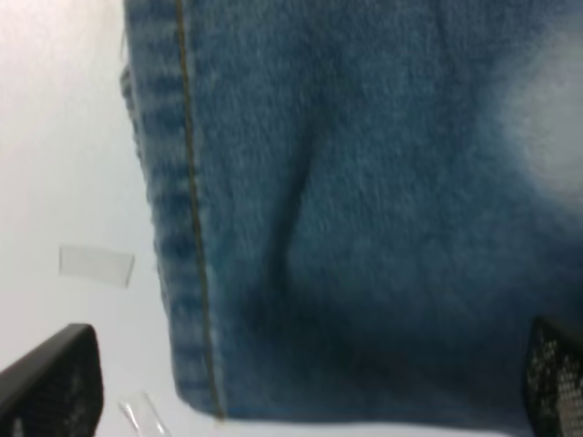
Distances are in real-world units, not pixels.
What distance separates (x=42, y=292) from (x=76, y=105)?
0.272 feet

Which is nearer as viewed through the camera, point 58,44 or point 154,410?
point 58,44

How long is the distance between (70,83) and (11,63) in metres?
0.024

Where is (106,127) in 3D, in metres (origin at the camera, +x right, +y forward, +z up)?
(-0.076, 0.226, 0.037)

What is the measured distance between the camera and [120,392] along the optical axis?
25.5 centimetres

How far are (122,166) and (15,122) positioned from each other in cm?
4.5

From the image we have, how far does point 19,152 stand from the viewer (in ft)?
0.750

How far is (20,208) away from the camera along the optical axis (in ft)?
0.769

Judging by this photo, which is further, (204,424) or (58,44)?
(204,424)

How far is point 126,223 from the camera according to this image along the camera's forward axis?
236mm

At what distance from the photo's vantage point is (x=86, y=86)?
22.2cm

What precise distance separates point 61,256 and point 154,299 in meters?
0.043

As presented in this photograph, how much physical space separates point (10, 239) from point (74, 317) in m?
0.042

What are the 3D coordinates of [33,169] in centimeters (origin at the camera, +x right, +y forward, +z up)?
(-10.7, 23.0, 2.1)

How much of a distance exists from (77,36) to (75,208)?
0.226ft

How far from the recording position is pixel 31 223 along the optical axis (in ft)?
0.774

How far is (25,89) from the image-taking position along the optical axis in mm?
222

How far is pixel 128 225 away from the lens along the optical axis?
236mm

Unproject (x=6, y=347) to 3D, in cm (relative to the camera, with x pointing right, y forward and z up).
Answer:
(-12.8, 24.9, -5.7)

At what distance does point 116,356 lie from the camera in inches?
9.87

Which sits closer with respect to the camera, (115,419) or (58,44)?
(58,44)
